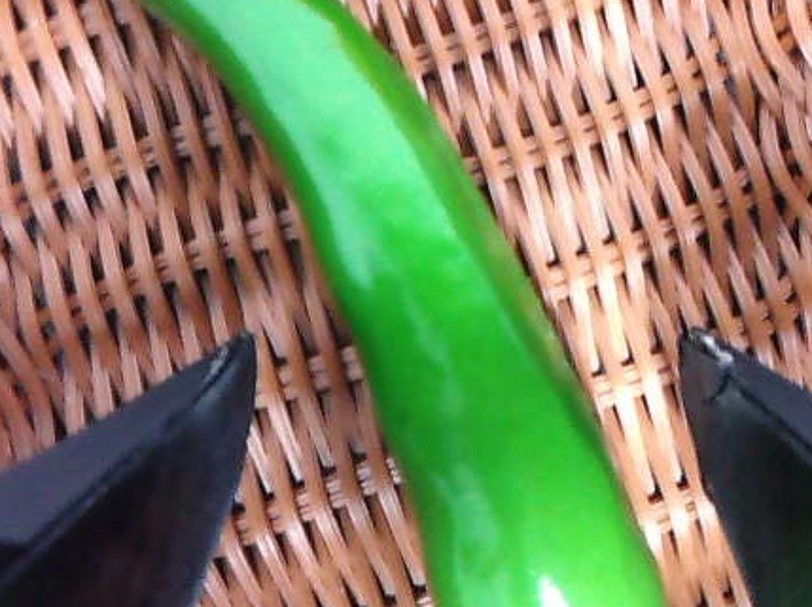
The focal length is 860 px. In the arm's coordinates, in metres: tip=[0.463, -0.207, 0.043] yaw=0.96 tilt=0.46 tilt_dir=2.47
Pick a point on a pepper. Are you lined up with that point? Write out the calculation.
Pepper: at (536, 549)
Going straight down, the gripper lands at: (471, 359)
Error right in the image ≈ 0.009 m
Error up in the image ≈ -0.023 m
Image right, in the arm's axes = (cos(yaw), sin(yaw)) = (cos(0.96), sin(0.96)) = (0.574, 0.819)
Image up, in the arm's axes = (-sin(yaw), cos(yaw)) = (-0.819, 0.574)
Move = error right × image right + error up × image up = 0.009 × (0.574, 0.819) + (-0.023) × (-0.819, 0.574) = (0.024, -0.006) m
Goal = tip + move = (0.463, -0.207) + (0.024, -0.006) = (0.487, -0.213) m
Distance to move = √(0.024² + (-0.006)²) = 0.025 m
Lined up (within 0.02 m)? 0.025 ≥ 0.02, so no
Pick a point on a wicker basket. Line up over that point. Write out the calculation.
Wicker basket: at (788, 142)
Going straight down, the gripper lands at: (471, 359)
Error right in the image ≈ 0.057 m
Error up in the image ≈ 0.037 m
Image right, in the arm's axes = (cos(yaw), sin(yaw)) = (cos(0.96), sin(0.96)) = (0.574, 0.819)
Image up, in the arm's axes = (-sin(yaw), cos(yaw)) = (-0.819, 0.574)
Move = error right × image right + error up × image up = 0.057 × (0.574, 0.819) + 0.037 × (-0.819, 0.574) = (0.002, 0.068) m
Goal = tip + move = (0.463, -0.207) + (0.002, 0.068) = (0.465, -0.139) m
Distance to move = √(0.002² + 0.068²) = 0.068 m
Lined up already (within 0.02 m)? 0.068 ≥ 0.02, so no
